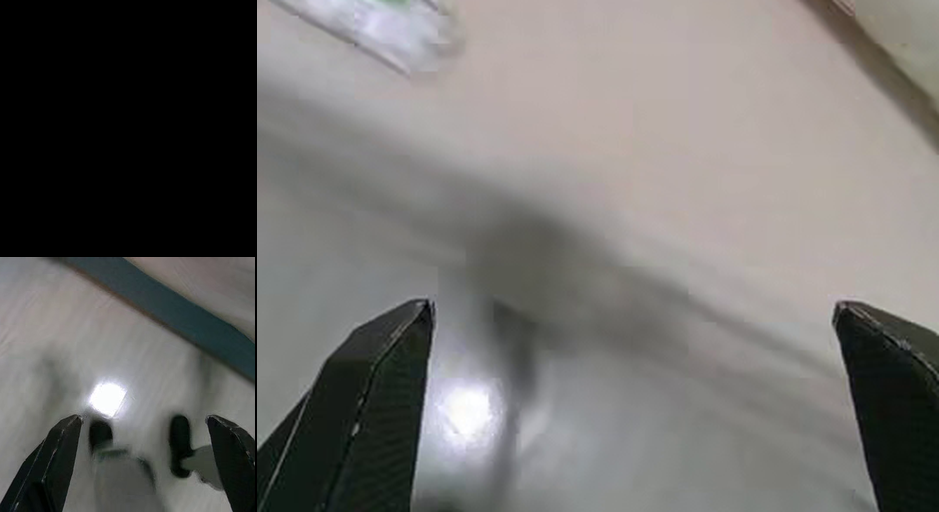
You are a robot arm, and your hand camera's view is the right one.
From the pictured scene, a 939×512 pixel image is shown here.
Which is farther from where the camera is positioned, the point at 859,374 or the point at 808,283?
the point at 808,283

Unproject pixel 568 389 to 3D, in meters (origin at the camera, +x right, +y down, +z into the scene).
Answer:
(-0.029, 0.127, 0.686)

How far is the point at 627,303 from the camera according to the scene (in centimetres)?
27.7

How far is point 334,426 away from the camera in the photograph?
7.8 centimetres

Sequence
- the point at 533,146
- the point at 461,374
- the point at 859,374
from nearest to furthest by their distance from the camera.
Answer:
the point at 859,374, the point at 533,146, the point at 461,374

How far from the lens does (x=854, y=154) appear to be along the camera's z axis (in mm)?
285

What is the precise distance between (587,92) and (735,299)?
3.90 inches

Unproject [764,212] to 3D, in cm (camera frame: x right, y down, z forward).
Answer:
(6.5, -1.7, 28.0)

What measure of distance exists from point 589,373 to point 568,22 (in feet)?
1.53

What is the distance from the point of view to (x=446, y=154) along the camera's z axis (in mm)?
266

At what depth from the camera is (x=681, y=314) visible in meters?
0.28

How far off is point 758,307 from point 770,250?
23 mm

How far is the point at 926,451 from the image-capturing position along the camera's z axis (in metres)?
0.09

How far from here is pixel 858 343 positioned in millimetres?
108

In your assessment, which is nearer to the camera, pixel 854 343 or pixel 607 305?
pixel 854 343

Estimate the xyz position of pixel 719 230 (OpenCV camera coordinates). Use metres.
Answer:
(0.047, -0.010, 0.278)

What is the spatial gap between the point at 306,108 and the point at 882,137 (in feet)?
0.74

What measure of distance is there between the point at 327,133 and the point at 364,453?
212 mm

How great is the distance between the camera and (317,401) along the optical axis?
0.08 meters

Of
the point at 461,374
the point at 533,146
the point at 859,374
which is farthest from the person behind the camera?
the point at 461,374

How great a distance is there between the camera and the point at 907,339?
0.315 ft

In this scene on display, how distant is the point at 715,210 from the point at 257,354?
512 mm

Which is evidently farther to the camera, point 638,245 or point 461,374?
point 461,374
